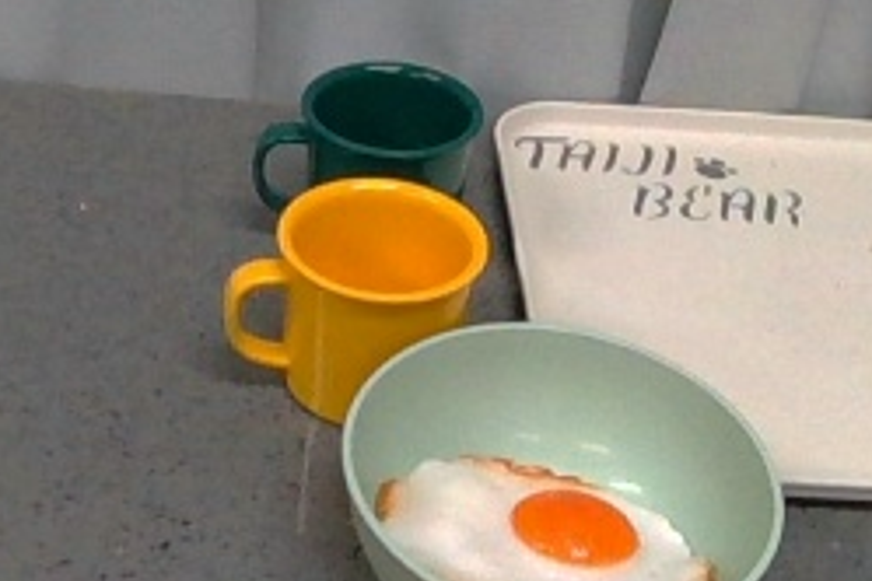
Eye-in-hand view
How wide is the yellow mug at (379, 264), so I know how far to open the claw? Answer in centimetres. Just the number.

9.0

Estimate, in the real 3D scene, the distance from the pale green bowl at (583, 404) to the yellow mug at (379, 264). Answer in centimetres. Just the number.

9.8

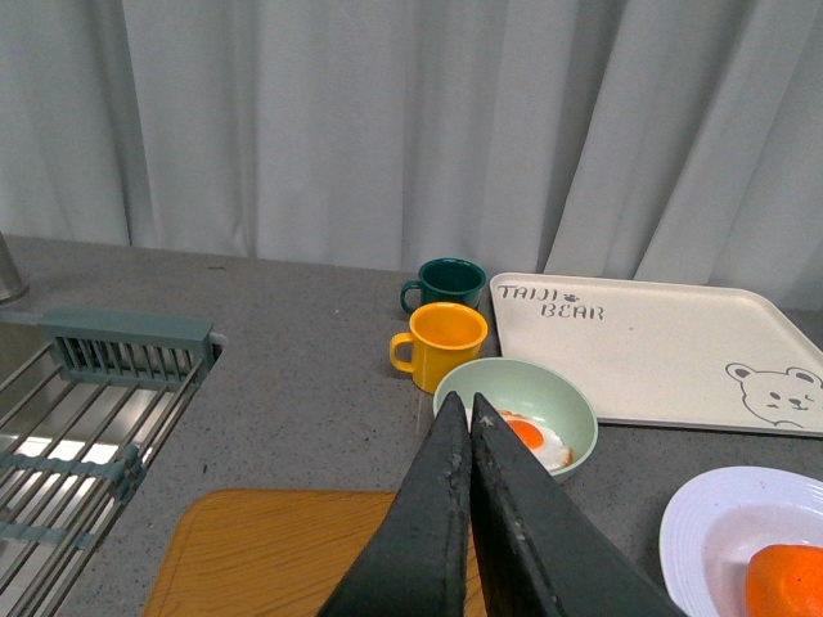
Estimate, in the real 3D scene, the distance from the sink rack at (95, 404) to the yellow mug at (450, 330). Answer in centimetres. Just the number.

39.2

